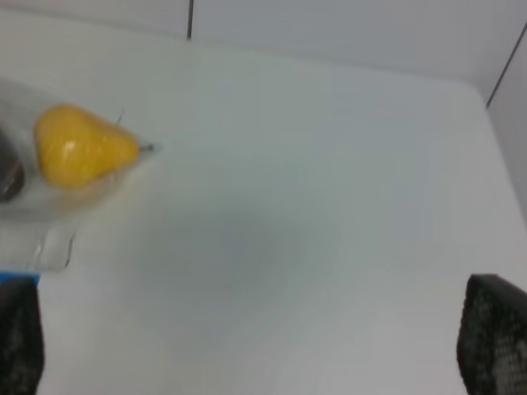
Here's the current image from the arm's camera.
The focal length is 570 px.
The pear at <81, 144> is approximately 2.9 inches in width.
The distance from the camera to the pear at <81, 144> is 20.2 inches.
